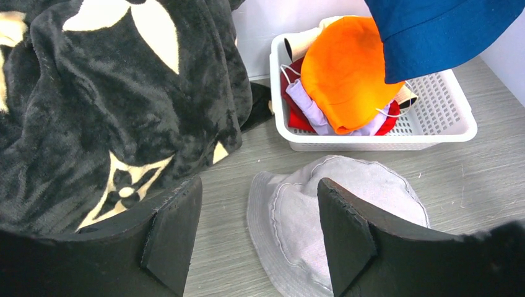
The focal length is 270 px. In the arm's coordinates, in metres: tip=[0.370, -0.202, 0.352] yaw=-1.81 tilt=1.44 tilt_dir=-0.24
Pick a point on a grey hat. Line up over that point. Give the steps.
Grey hat: at (283, 206)
Spot straight below the gripper: (252, 272)
Offset right in the image ≈ 0.027 m
Offset up in the image ≈ 0.029 m
Image right, in the arm's axes = (cos(yaw), sin(yaw)) = (cos(-1.81), sin(-1.81)) = (-0.237, -0.972)
Image up, in the arm's axes = (-sin(yaw), cos(yaw)) = (0.972, -0.237)
Move = offset right × image right + offset up × image up = 0.027 × (-0.237, -0.972) + 0.029 × (0.972, -0.237) = (0.022, -0.033) m
Target = tip + move = (0.370, -0.202) + (0.022, -0.033) = (0.392, -0.235) m
Distance to move = √(0.022² + (-0.033)²) = 0.040 m
Lined up to begin with (within 0.02 m)? 0.040 ≥ 0.02, so no
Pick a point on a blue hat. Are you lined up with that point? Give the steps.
Blue hat: at (436, 32)
Spot straight below the gripper: (252, 272)
Offset right in the image ≈ 0.174 m
Offset up in the image ≈ 0.172 m
Image right, in the arm's axes = (cos(yaw), sin(yaw)) = (cos(-1.81), sin(-1.81)) = (-0.237, -0.972)
Image up, in the arm's axes = (-sin(yaw), cos(yaw)) = (0.972, -0.237)
Move = offset right × image right + offset up × image up = 0.174 × (-0.237, -0.972) + 0.172 × (0.972, -0.237) = (0.126, -0.210) m
Target = tip + move = (0.370, -0.202) + (0.126, -0.210) = (0.496, -0.412) m
Distance to move = √(0.126² + (-0.210)²) = 0.245 m
Lined up (within 0.02 m)? 0.245 ≥ 0.02, so no
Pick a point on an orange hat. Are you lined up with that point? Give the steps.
Orange hat: at (345, 86)
Spot straight below the gripper: (252, 272)
Offset right in the image ≈ 0.169 m
Offset up in the image ≈ 0.316 m
Image right, in the arm's axes = (cos(yaw), sin(yaw)) = (cos(-1.81), sin(-1.81)) = (-0.237, -0.972)
Image up, in the arm's axes = (-sin(yaw), cos(yaw)) = (0.972, -0.237)
Move = offset right × image right + offset up × image up = 0.169 × (-0.237, -0.972) + 0.316 × (0.972, -0.237) = (0.267, -0.239) m
Target = tip + move = (0.370, -0.202) + (0.267, -0.239) = (0.637, -0.441) m
Distance to move = √(0.267² + (-0.239)²) = 0.358 m
Lined up (within 0.02 m)? 0.358 ≥ 0.02, so no
